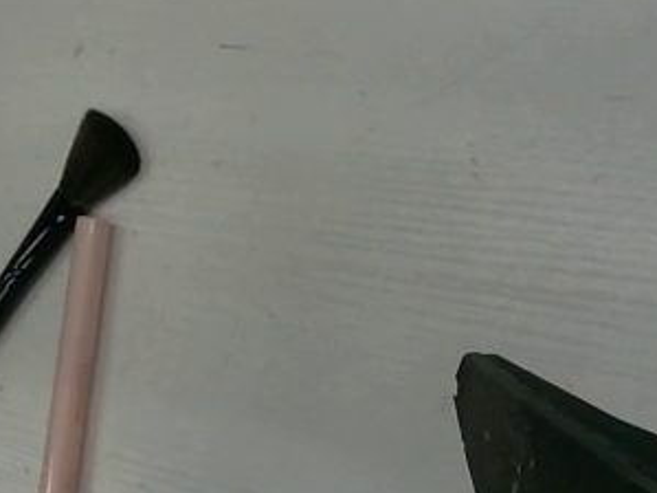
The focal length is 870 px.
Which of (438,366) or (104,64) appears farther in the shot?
(104,64)

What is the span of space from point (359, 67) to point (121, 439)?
0.509 ft

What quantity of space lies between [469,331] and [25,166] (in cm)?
17.5

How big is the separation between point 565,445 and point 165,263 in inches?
8.54

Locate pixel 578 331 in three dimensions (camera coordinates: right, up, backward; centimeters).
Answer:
(7.6, -2.6, -28.1)

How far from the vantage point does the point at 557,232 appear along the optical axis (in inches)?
11.29

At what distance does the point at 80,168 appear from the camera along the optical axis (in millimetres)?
308

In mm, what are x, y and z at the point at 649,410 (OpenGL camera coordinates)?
(95, -49, -275)

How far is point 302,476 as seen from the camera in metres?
0.289

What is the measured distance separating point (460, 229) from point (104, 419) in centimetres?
14.0

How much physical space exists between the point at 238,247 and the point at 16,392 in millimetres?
100

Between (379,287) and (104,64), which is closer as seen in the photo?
(379,287)

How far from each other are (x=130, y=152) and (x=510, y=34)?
0.137 m

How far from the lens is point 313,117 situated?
305 mm

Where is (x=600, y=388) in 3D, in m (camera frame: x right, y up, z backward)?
(0.082, -0.043, -0.278)

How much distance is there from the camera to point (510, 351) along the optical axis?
284mm

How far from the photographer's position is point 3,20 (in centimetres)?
33.3

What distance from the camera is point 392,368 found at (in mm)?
289

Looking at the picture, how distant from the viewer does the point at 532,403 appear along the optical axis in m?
0.120

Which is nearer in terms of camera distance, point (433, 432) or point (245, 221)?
point (433, 432)

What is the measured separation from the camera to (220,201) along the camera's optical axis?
307mm
